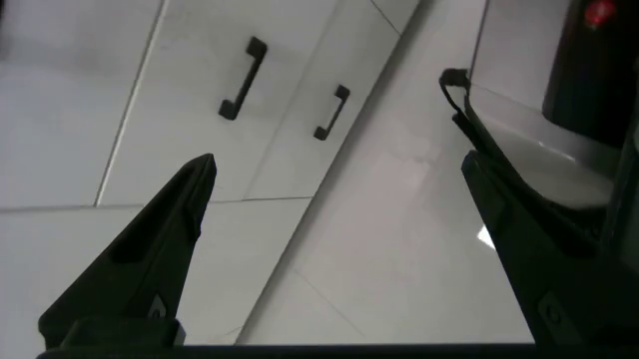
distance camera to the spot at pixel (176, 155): 382 millimetres
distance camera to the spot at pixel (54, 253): 346 millimetres
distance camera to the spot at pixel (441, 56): 669 millimetres
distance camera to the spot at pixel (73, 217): 339 millimetres
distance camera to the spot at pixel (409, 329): 702 millimetres
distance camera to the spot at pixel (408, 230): 702 millimetres
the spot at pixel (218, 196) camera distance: 474 millimetres
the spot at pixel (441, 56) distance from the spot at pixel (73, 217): 674 millimetres
